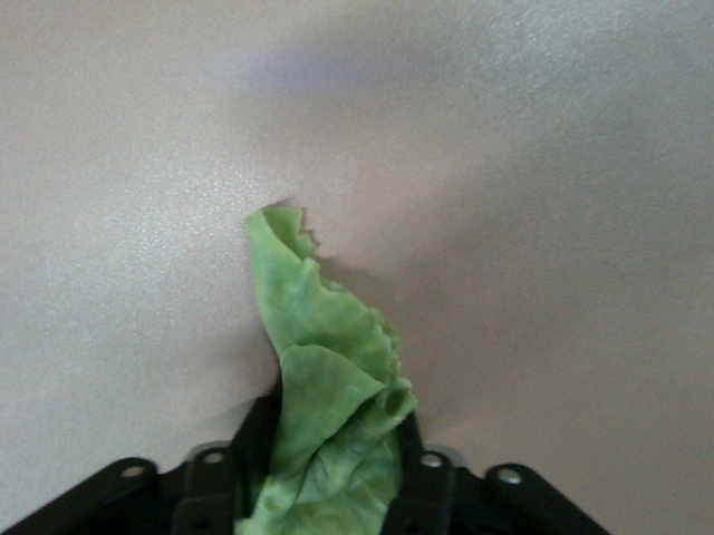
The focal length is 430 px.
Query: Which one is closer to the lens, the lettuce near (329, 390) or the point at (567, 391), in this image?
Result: The lettuce near (329, 390)
